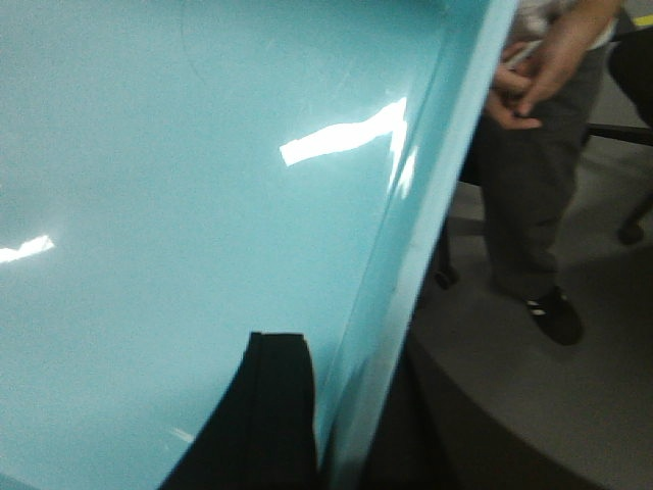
Question: What's the camera depth reading for the spot at pixel x=273, y=78? Answer in cm. Digits only.
Answer: 18.5

Question: Tell me how far into the scene the spot at pixel x=568, y=440 sits, measured from the camera. Answer in cm. Digits only.
Answer: 111.0

Question: What is the depth value of the spot at pixel x=434, y=454? Answer in cm. Digits only.
Answer: 7.5

Question: Is the spot at pixel x=495, y=384 in excess of 180 cm from the lens? Return a boolean.
Answer: false

Question: distance the spot at pixel x=434, y=454 and the spot at pixel x=568, y=440
Answer in cm. Digits only.
Answer: 123.3

Question: Checking: how far is the spot at pixel x=146, y=444 from my camera right now? Answer in cm. Digits only.
Answer: 17.7

